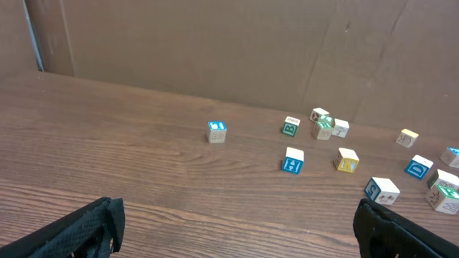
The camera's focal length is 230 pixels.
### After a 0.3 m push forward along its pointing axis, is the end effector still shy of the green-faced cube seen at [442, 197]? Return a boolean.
false

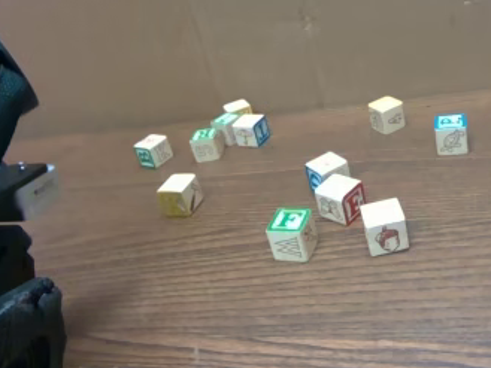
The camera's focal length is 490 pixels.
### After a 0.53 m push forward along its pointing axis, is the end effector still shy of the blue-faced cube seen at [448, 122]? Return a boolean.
false

